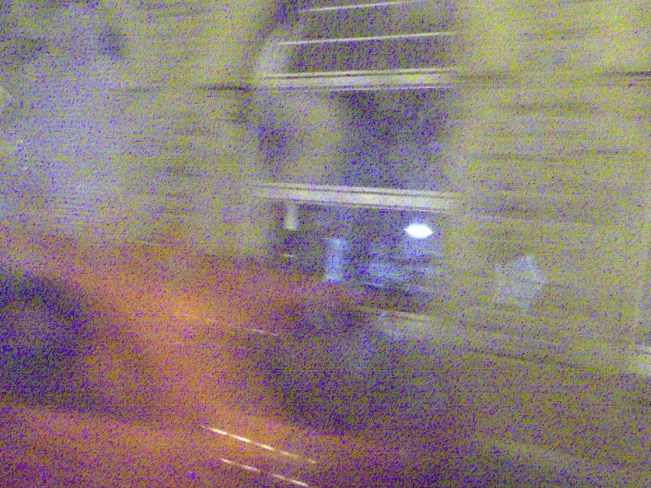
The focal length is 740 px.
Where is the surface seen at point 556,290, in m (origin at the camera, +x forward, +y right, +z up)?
(5.03, 1.54, -0.30)

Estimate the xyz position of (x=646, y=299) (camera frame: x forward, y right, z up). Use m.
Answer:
(4.86, 2.07, -0.35)

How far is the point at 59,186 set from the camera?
788cm

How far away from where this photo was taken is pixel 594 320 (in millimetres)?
4907

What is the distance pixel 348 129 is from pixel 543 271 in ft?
39.3

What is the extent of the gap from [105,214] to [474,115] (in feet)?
13.0

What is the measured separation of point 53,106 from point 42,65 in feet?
1.71

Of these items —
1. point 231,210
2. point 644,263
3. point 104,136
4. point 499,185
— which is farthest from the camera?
point 104,136

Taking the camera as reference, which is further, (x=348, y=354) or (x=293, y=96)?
(x=293, y=96)

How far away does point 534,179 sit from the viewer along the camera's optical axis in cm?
515

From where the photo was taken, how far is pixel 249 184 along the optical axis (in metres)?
6.58

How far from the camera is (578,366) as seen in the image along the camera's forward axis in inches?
194

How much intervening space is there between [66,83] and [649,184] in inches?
232

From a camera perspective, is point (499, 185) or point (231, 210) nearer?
point (499, 185)

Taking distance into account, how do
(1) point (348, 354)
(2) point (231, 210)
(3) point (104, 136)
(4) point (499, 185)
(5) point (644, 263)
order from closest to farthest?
(1) point (348, 354)
(5) point (644, 263)
(4) point (499, 185)
(2) point (231, 210)
(3) point (104, 136)

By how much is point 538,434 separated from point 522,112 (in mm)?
2106

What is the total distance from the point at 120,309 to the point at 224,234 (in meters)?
4.45

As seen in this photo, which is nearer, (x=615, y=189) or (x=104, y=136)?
(x=615, y=189)

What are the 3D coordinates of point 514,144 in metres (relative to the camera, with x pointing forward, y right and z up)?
(5.23, 1.30, 0.66)

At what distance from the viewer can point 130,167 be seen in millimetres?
7030

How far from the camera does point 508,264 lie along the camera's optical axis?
518 centimetres

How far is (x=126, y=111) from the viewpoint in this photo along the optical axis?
7108 mm

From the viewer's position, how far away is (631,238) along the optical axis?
4.88 metres
